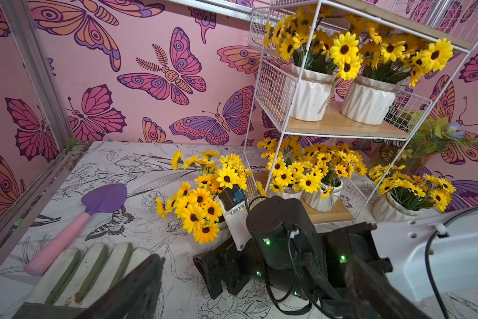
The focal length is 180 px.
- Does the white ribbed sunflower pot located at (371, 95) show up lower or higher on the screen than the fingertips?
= higher
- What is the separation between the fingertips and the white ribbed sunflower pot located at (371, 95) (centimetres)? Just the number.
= 40.4
